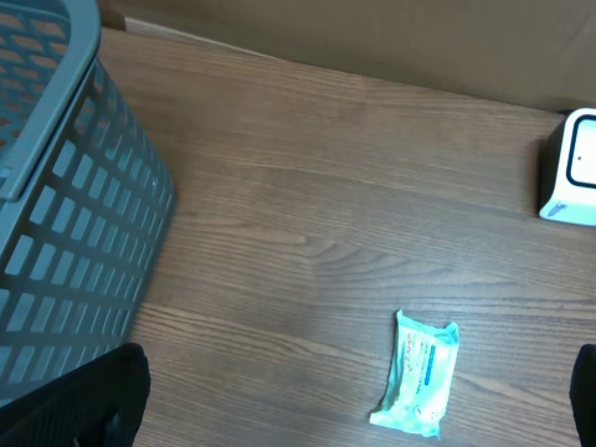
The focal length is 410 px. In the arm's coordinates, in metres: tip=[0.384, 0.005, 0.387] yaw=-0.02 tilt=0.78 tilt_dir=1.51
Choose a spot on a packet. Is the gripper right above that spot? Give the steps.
Packet: at (410, 411)
Going straight down, the gripper lands at: (338, 361)
Gap right in the picture ≈ 0.078 m
Gap up in the picture ≈ -0.050 m
Picture right, in the arm's axes = (cos(yaw), sin(yaw)) = (cos(-0.02), sin(-0.02)) = (1.000, -0.020)
Picture up, in the arm's axes = (-sin(yaw), cos(yaw)) = (0.020, 1.000)
Move = gap right × picture right + gap up × picture up = 0.078 × (1.000, -0.020) + (-0.050) × (0.020, 1.000) = (0.077, -0.052) m
Target = tip + move = (0.384, 0.005) + (0.077, -0.052) = (0.461, -0.047) m
Distance to move = √(0.077² + (-0.052)²) = 0.093 m
Lined up (within 0.02 m)? 0.093 ≥ 0.02, so no
